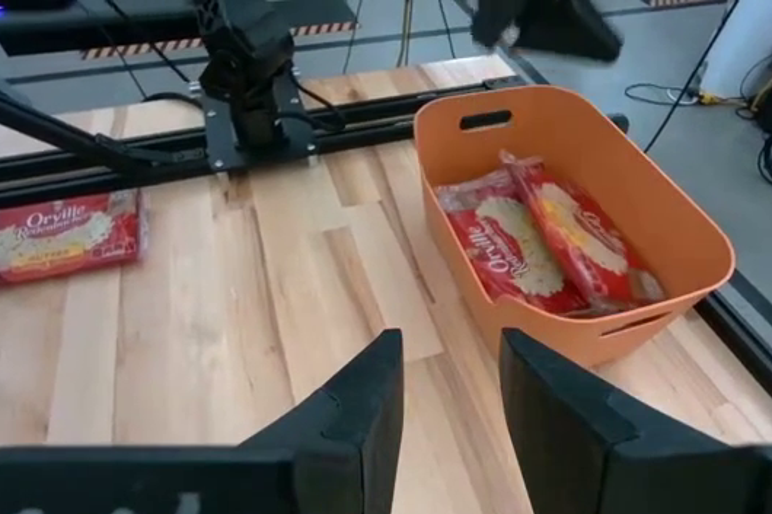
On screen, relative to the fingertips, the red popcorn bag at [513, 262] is higher.
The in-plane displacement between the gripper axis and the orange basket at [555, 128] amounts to 0.142 m right and 0.015 m up.
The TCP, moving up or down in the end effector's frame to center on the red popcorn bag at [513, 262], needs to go 0.086 m down.
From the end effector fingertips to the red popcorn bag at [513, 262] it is 0.309 m.
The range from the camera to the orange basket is 0.502 m.
